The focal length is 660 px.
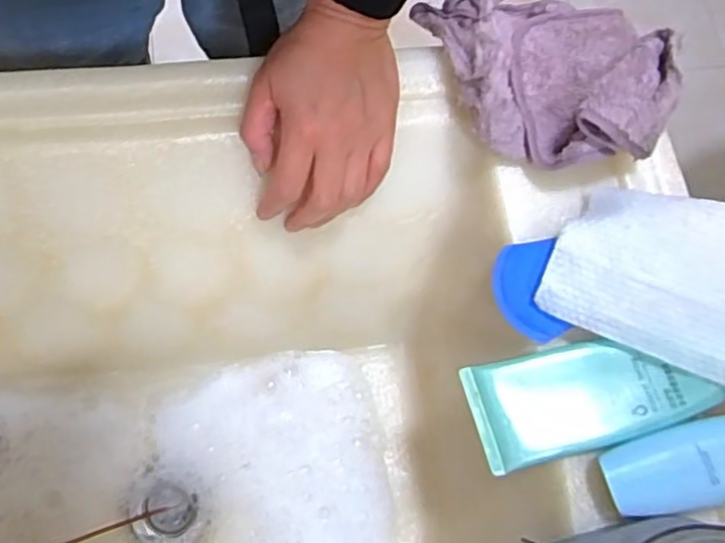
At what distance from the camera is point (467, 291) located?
48.5 centimetres

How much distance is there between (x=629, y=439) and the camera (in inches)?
15.82

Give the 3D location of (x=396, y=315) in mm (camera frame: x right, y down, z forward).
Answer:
(24, 33, 536)

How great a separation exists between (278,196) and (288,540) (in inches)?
10.02

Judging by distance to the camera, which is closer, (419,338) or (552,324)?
(552,324)

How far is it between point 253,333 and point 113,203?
5.98 inches

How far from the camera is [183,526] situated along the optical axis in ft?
1.66

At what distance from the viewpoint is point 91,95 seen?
1.307 feet

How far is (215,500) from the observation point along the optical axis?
0.50m

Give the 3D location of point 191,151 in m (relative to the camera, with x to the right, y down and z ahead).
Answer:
(-0.113, -0.079, 0.422)

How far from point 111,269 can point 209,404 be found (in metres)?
0.13

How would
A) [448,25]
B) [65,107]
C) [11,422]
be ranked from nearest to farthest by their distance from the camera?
[65,107], [448,25], [11,422]

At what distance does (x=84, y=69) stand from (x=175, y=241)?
0.13 meters

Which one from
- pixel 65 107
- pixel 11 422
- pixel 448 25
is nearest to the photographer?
pixel 65 107

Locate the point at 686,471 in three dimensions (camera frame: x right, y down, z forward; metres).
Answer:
(0.167, 0.104, 0.395)

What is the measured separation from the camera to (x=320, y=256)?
494mm

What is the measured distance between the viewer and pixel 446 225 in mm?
491

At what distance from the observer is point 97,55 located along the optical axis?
0.56m

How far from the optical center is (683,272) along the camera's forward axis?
403 millimetres

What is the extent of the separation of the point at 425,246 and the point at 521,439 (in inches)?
5.96

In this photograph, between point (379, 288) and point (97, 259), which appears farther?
point (379, 288)

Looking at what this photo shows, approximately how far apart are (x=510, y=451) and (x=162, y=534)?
26.7cm

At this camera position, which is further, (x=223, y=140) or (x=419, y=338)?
(x=419, y=338)
